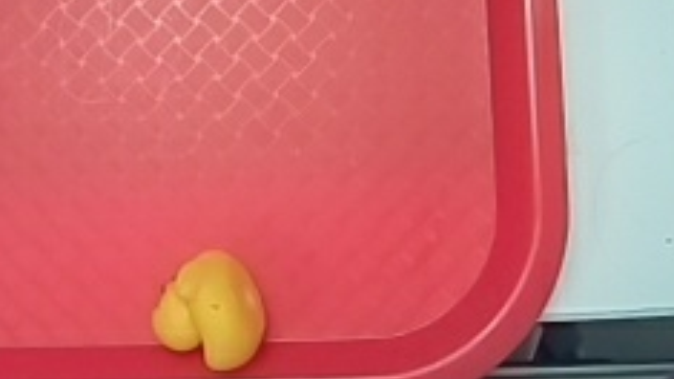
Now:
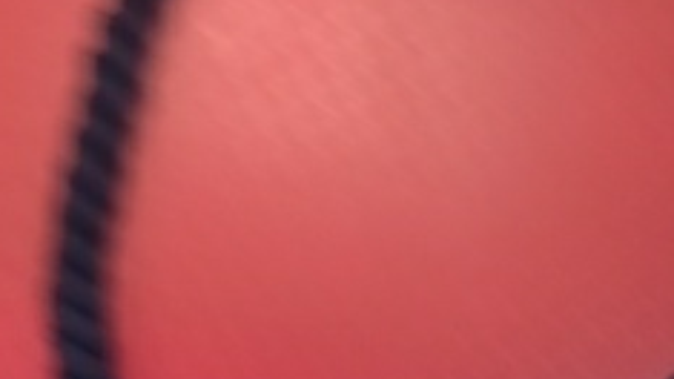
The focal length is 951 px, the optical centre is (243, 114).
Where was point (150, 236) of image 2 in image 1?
out of view
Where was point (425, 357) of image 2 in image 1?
[115, 141]
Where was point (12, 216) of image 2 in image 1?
out of view
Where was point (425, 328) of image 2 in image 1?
[109, 117]
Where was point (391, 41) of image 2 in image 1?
out of view
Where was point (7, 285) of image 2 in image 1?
out of view
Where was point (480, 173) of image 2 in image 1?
out of view
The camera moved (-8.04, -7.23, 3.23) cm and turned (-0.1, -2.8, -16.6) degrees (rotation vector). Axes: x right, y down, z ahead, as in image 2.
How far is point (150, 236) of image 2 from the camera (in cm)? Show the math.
Same point in image 1: out of view, so can't triangulate
Depth ~ 28.0 cm
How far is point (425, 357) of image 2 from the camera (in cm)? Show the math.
Same point in image 1: (115, 141)
Lens distortion: small
Without the rotation = (115, 141) rotated by (0.1, 2.8, 16.6) degrees = (159, 108)
Parallax in x = 159 - 425 = -266 px
Pixels from centre = 159 - 243 = -84 px
Depth = (focal length * move right - pixels from centre * move ahead) / parallax = (951 * (-8.04) - (-84) * 3.23) / (-266) = (-7646.04 - (-271.32)) / (-266) = -7374.72 / (-266) = 27.7 cm
